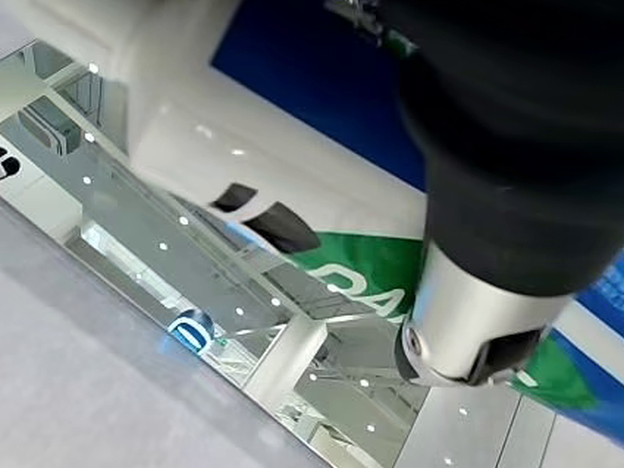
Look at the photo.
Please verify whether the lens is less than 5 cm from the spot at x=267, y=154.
No
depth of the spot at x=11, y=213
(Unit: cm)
41.7 cm
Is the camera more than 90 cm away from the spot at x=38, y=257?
No
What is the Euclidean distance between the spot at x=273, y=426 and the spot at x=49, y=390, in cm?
19.6 cm
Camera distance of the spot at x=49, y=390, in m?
0.400 m
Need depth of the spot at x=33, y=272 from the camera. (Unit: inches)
16.3 in
